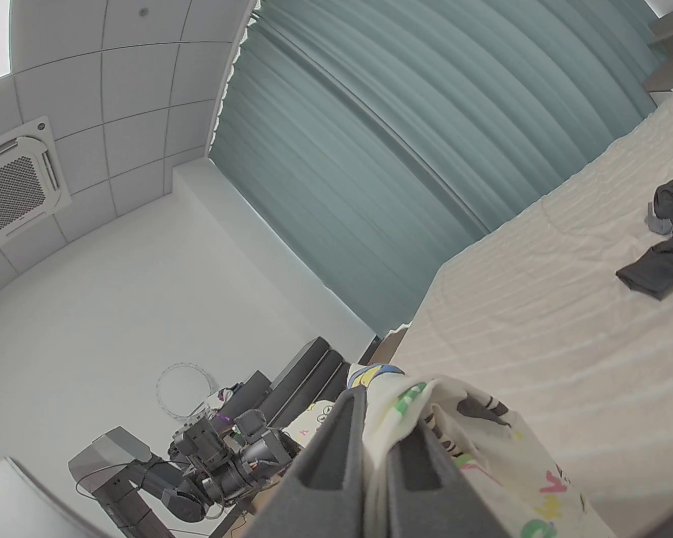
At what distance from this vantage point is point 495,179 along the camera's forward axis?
1380 millimetres

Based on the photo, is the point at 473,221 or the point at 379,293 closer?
the point at 473,221

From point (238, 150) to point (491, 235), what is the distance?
2.486 meters

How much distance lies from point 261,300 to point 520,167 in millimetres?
2565

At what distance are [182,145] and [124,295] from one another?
162.1 cm

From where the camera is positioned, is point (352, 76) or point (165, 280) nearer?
point (352, 76)

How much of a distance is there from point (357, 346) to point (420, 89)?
2.335 meters

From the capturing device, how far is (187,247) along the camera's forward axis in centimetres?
266.0

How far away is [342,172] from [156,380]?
237.8cm

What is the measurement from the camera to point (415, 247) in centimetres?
197.8

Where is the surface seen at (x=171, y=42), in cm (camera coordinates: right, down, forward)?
(-129.2, -164.2, 138.3)

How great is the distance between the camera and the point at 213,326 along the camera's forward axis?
2.445 m

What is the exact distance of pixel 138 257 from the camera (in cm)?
238.8

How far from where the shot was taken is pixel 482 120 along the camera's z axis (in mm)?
1242

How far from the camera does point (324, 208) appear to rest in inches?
89.95

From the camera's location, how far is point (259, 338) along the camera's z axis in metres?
2.588

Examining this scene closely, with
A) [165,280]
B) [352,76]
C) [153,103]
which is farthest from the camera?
[165,280]

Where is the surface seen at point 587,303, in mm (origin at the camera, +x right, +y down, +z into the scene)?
(568, 91, 445)

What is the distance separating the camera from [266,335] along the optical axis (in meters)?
2.627

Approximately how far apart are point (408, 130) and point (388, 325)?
186.4 cm

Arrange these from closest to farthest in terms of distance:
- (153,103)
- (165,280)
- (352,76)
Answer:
(352,76) → (153,103) → (165,280)

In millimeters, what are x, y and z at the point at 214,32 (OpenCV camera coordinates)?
(-1053, -1882, 1575)
